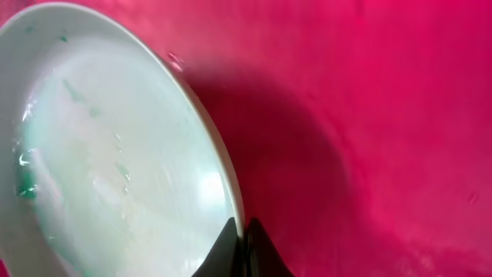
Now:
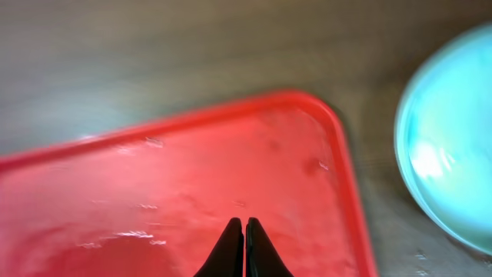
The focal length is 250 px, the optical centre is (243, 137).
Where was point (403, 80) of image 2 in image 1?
out of view
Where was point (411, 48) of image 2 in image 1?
out of view
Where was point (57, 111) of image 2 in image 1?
out of view
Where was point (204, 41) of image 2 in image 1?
out of view
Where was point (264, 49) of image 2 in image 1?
out of view
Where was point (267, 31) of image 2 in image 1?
out of view
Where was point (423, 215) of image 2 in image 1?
out of view
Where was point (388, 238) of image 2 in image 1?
out of view
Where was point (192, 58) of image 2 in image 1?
out of view
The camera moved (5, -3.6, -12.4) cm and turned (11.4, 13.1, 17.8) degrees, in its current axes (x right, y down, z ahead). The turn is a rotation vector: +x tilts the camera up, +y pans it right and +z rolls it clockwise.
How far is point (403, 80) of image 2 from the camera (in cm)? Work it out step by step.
Same point in image 1: out of view, so can't triangulate
Estimated depth ≈ 24.2 cm
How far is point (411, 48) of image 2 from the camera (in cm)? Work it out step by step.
Same point in image 1: out of view, so can't triangulate
Estimated depth ≈ 24.4 cm
